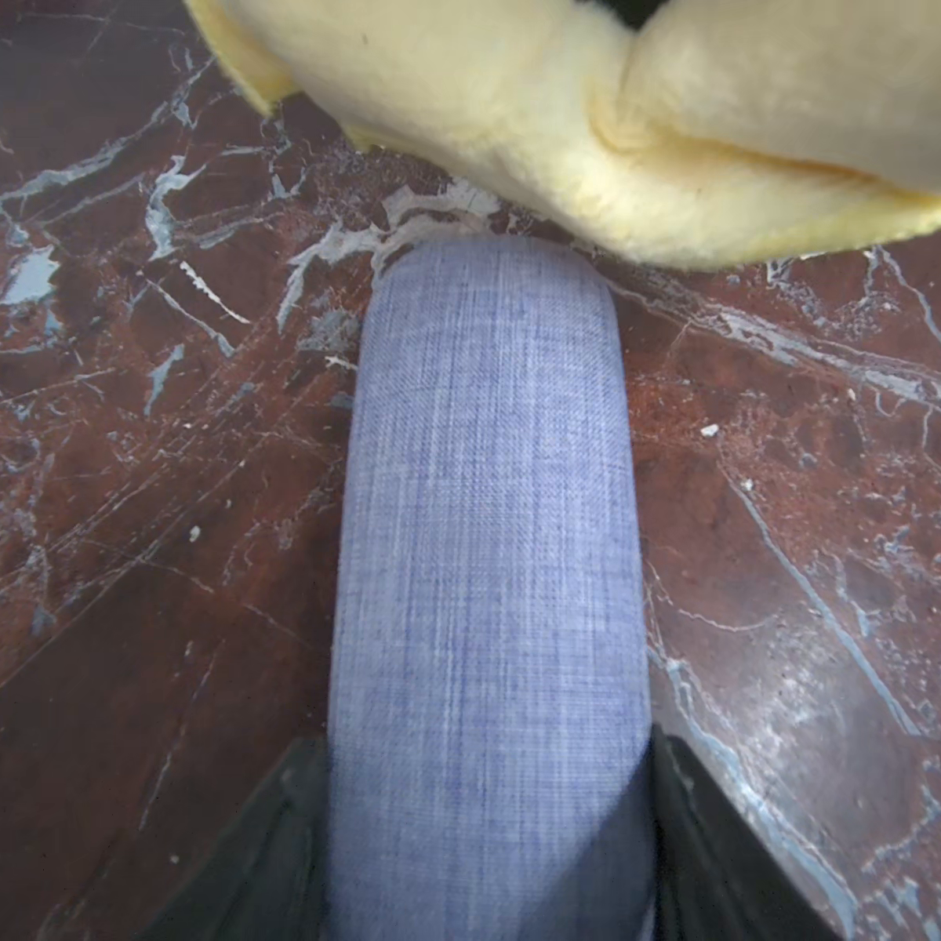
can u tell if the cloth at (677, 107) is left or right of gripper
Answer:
right
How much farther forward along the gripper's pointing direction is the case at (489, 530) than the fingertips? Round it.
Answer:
0.02 m
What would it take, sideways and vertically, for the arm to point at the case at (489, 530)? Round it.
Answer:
left by 0.00 m, then up by 0.04 m
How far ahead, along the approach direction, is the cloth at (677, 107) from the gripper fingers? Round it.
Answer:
0.03 m
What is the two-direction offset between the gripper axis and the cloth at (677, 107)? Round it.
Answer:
right by 0.03 m, then up by 0.10 m
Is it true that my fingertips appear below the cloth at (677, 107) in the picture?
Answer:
yes
